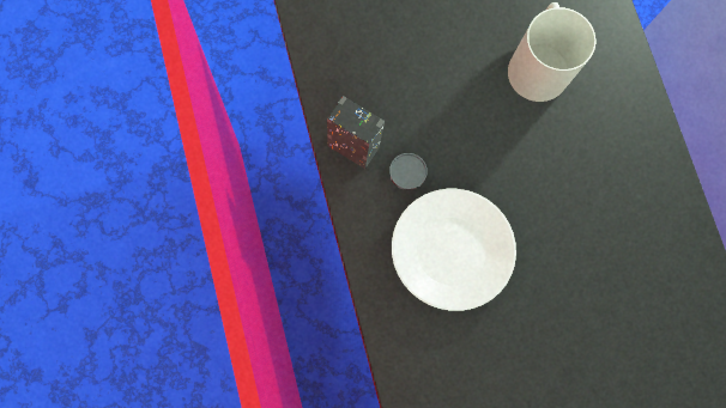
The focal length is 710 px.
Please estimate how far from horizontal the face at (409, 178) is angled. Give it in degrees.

0

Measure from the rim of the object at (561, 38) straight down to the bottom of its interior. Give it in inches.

4.3

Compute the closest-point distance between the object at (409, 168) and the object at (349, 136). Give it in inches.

1.1

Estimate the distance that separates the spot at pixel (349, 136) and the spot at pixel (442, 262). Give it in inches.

9.1

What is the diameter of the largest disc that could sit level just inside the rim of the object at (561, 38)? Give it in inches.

3.6

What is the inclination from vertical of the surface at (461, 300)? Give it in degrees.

57

